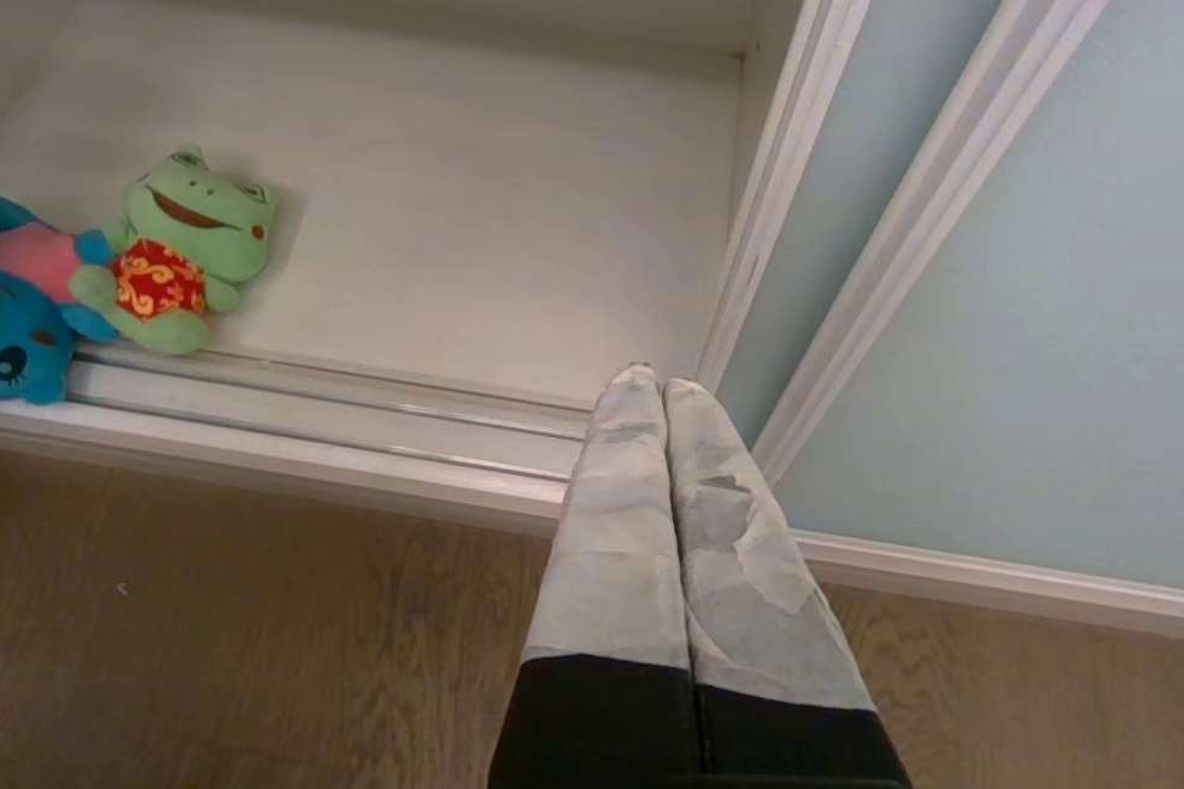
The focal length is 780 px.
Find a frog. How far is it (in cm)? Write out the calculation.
Location: (188, 235)
Edges: (124, 334), (227, 178)
Span in the image = sqrt((227 - 124)**2 + (334 - 178)**2) = 187 px
Actual span ~ 17.2 cm
Distance from the camera = focal length * actual span / span in the image = 780 * 17.2 / 187 = 71.7 cm
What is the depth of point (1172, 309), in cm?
36.7
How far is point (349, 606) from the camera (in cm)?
74.4
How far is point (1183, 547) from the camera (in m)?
0.614
